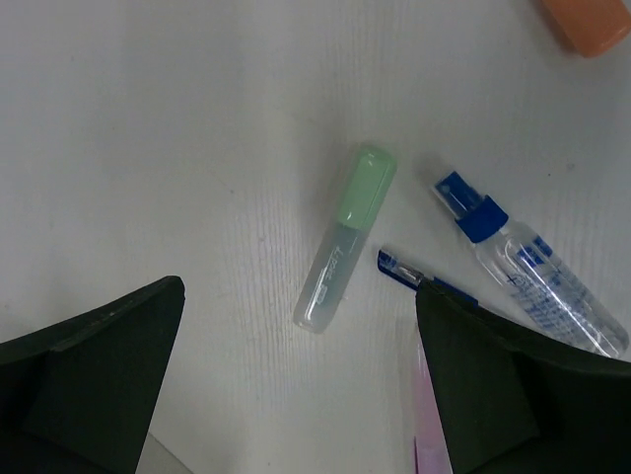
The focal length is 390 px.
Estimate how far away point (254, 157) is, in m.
0.237
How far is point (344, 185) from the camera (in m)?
0.231
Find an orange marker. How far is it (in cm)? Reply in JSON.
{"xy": [595, 25], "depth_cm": 18.0}
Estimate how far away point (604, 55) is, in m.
0.194
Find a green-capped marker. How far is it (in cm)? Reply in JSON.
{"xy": [376, 168], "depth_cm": 22.3}
